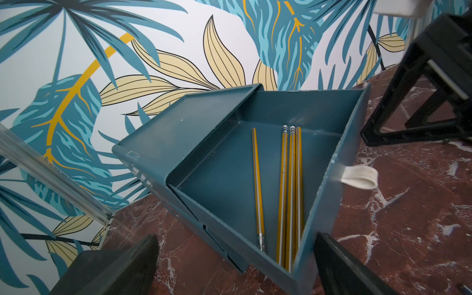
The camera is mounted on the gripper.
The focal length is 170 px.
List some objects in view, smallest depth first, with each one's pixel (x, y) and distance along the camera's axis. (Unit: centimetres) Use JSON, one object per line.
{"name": "blue metal box", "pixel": [302, 252], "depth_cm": 8.0}
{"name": "yellow pencil", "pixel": [280, 241], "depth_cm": 14.9}
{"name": "yellow pencil", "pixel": [299, 216], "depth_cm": 15.7}
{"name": "yellow pencil", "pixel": [260, 230], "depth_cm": 16.0}
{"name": "yellow pencil", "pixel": [291, 169], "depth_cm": 19.8}

